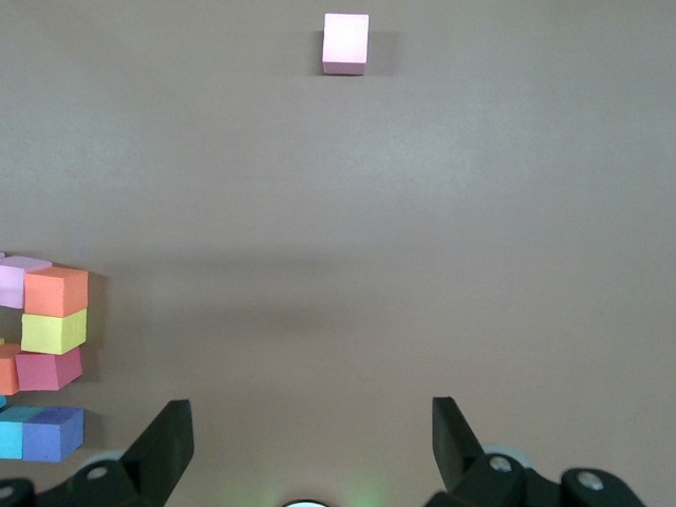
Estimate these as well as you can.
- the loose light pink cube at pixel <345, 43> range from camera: 54.2 centimeters
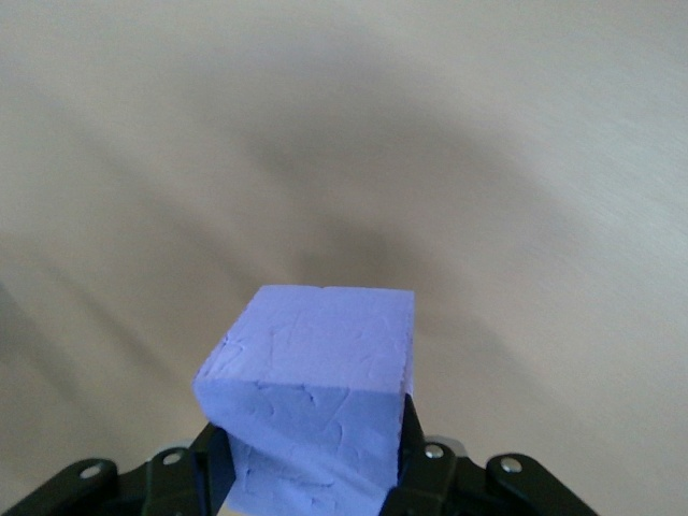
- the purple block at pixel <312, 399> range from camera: 11.6 centimeters
